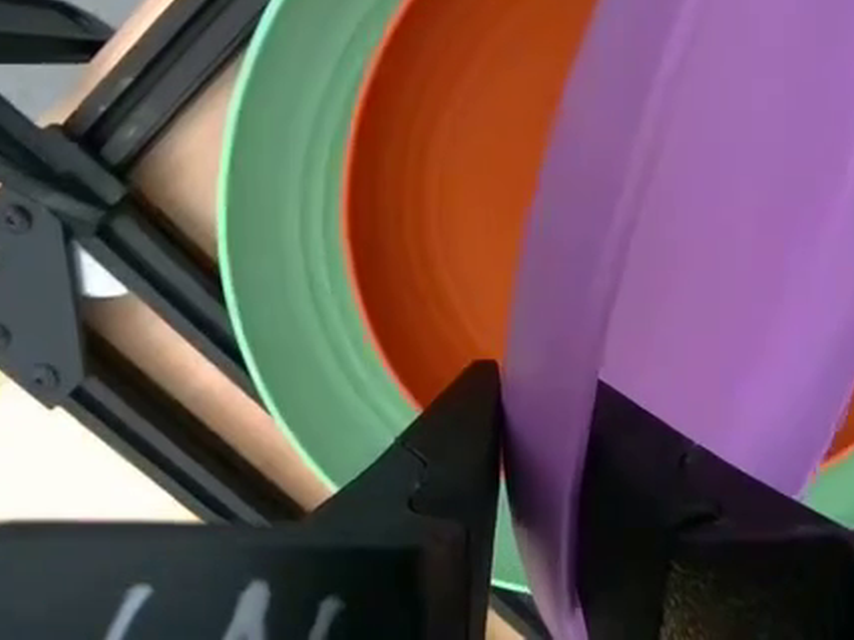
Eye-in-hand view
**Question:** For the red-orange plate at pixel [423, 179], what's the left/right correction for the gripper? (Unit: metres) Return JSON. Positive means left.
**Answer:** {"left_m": 0.025}

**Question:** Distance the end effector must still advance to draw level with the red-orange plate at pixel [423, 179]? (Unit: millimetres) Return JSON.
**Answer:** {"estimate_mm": 109}

